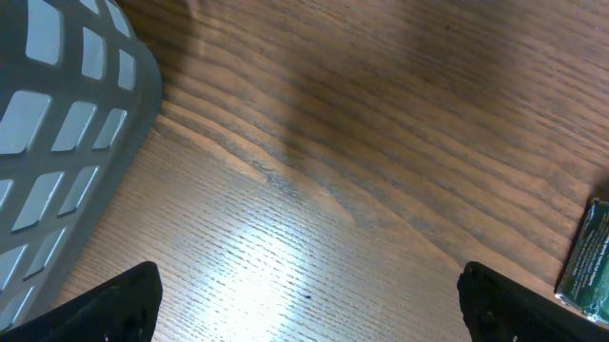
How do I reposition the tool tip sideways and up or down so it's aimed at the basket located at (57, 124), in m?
left by 0.090m, up by 0.039m
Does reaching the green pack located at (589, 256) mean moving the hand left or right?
right
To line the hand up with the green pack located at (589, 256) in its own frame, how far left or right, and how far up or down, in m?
right by 0.159m, down by 0.046m
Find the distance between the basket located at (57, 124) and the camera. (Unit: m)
about 0.111m
